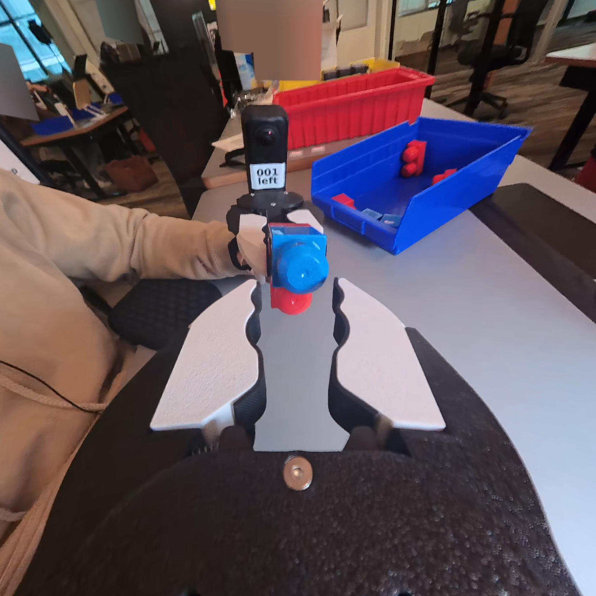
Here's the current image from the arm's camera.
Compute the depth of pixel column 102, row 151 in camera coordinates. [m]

3.137 metres

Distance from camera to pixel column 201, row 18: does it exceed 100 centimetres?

Yep

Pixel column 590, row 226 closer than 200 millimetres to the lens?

Nope

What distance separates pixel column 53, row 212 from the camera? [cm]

32.7 centimetres

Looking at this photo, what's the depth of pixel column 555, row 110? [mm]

2608 millimetres

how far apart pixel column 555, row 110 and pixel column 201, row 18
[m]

3.517 metres

